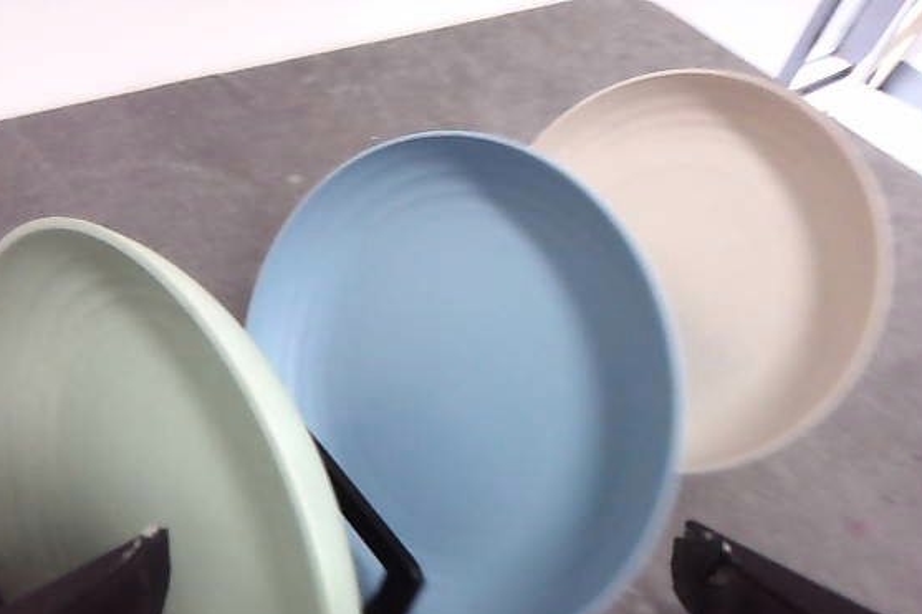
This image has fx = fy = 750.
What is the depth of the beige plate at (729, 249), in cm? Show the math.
Actual size ≈ 19.4 cm
Edges: (661, 71), (822, 418)
Size in the image = √((822 − 661)² + (418 − 71)²) = 383 px
Depth = focal length × actual size ÷ size in the image = 750 × 19.4 ÷ 383 = 38.0 cm
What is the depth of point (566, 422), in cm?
28.3
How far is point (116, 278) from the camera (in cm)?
22.5
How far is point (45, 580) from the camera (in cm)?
27.6
